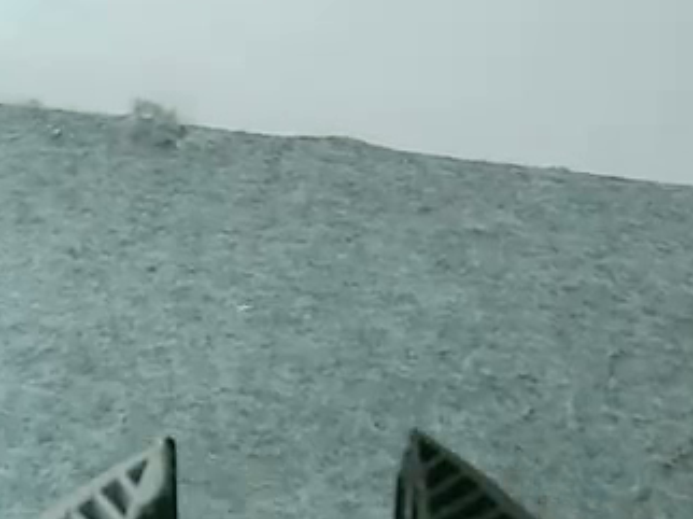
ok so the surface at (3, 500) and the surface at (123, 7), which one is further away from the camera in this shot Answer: the surface at (123, 7)
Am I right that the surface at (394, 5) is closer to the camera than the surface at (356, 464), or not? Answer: no
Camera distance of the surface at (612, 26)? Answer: 17.9 inches
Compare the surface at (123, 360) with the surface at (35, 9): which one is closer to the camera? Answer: the surface at (123, 360)
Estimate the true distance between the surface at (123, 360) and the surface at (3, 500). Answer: 3.0 inches
